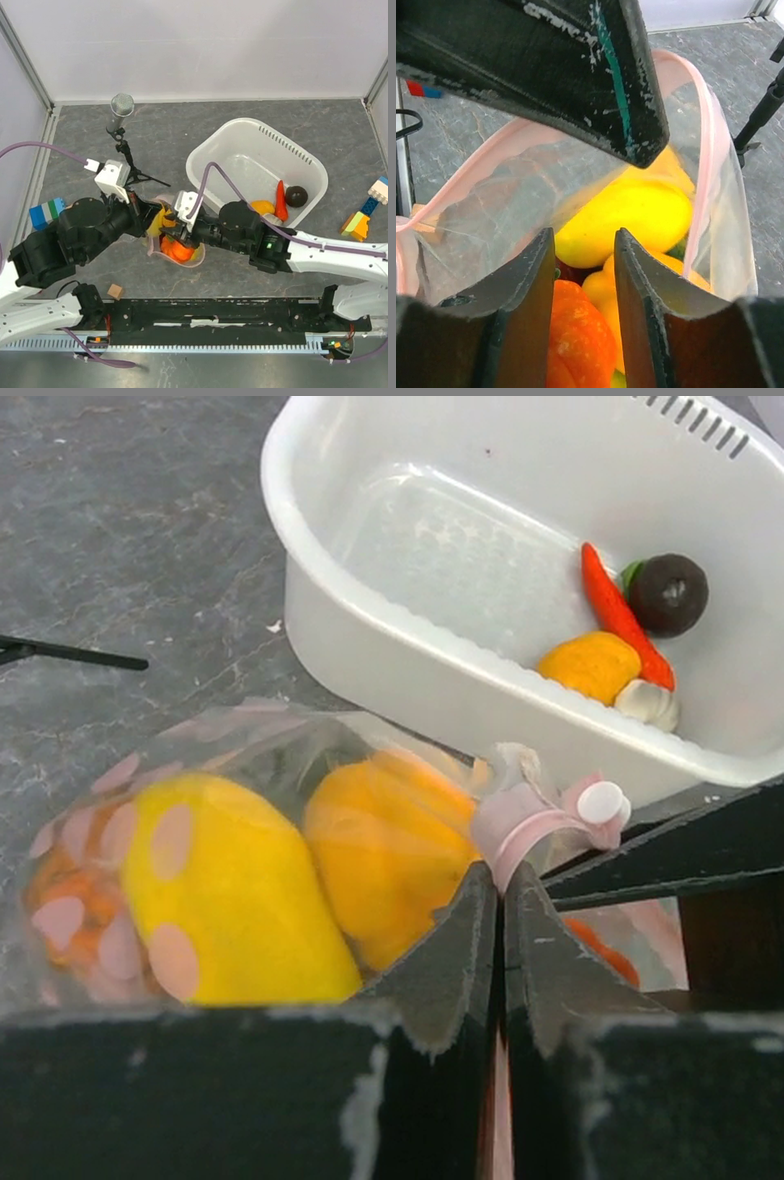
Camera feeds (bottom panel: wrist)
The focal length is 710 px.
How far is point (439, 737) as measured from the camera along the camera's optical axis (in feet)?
1.510

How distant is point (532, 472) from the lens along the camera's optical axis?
0.543 meters

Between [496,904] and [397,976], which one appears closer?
[397,976]

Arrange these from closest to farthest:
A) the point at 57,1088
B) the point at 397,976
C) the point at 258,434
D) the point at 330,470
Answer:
the point at 57,1088 → the point at 397,976 → the point at 330,470 → the point at 258,434

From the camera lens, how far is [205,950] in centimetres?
24.5

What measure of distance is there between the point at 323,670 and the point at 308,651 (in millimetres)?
14

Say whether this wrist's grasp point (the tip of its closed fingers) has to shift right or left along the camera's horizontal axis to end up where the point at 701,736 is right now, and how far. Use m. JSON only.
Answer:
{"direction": "right", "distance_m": 0.197}

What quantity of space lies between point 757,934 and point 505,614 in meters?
0.400

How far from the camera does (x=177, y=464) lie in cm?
50.7

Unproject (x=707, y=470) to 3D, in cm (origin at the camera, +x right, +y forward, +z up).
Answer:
(22.8, 48.0, 23.1)

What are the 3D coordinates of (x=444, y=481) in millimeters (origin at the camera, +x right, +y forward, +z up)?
(43, 555, 241)

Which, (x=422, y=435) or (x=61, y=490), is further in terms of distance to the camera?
(x=422, y=435)

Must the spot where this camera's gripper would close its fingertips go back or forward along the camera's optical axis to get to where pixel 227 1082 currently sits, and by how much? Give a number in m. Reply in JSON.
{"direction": "back", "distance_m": 0.114}

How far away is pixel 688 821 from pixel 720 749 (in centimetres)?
32.1

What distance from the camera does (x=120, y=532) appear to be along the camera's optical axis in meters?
0.479

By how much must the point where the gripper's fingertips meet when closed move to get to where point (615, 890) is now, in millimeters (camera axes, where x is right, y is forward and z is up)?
(30, 17, -6)

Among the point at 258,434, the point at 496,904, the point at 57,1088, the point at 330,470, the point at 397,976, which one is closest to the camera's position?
the point at 57,1088

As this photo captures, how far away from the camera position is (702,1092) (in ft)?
0.096

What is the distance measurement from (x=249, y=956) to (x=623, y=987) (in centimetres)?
17.8

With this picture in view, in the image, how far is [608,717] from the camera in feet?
1.107

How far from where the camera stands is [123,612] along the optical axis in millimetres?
461

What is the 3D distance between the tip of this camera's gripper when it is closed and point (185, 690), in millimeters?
347

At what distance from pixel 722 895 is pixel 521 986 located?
0.123 metres

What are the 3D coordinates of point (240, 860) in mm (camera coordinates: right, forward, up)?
(-49, 249, -24)

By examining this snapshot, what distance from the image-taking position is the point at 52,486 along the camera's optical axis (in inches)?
18.87

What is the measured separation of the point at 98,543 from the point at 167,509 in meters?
0.051

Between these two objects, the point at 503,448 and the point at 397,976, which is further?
the point at 503,448
